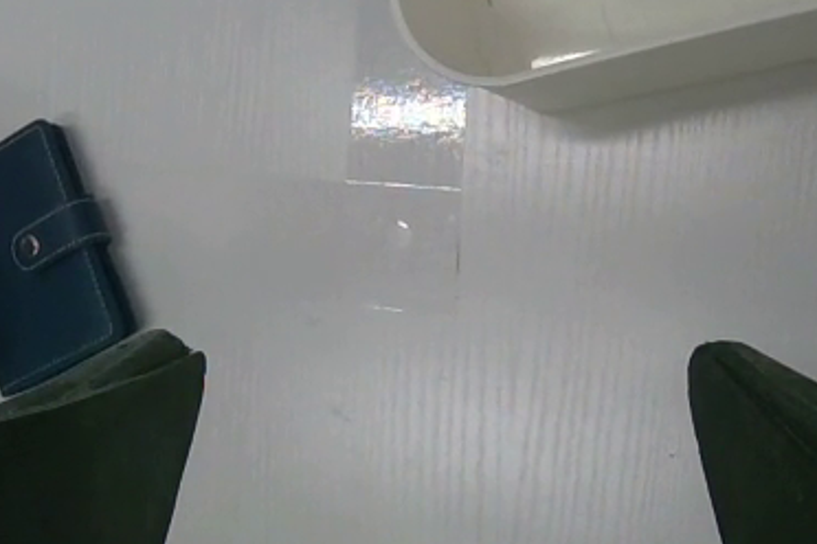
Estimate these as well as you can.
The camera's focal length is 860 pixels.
The card holder seen at 18,218 sits 28.6 cm from the gripper's fingertips.
